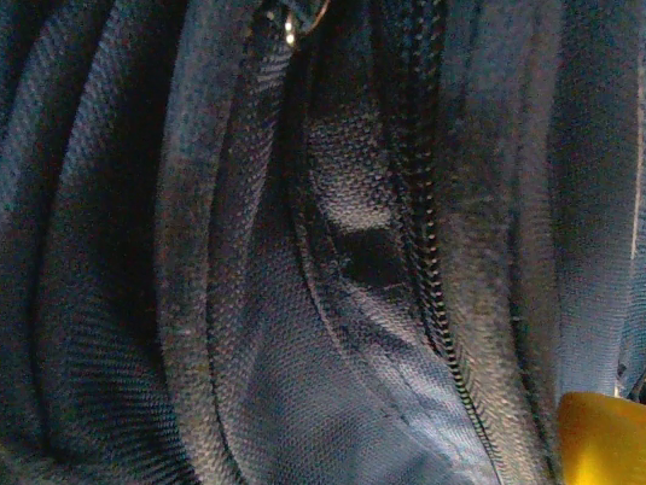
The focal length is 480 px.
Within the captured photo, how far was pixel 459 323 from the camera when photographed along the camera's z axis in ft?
0.278

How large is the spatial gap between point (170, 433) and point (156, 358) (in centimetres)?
1.6

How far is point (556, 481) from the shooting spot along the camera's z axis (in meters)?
0.093

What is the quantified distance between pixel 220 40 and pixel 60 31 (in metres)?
0.027

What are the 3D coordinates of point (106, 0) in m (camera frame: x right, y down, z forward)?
(-0.035, -0.039, 0.075)

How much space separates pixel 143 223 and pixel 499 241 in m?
0.061

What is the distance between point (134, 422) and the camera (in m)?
0.089

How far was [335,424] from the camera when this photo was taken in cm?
12.0

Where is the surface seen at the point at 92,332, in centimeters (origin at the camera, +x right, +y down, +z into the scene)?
(-4.0, 1.6, 8.2)

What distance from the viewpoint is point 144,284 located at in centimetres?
8.7

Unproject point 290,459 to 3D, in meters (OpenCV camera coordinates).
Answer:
(-0.008, 0.051, 0.111)

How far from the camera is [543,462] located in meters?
0.091

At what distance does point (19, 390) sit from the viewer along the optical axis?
7.7cm

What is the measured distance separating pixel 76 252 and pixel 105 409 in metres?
0.030

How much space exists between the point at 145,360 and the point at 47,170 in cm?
3.8

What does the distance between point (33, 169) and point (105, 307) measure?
0.026 meters

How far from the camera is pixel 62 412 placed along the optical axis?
84 millimetres

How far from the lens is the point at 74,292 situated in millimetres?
80
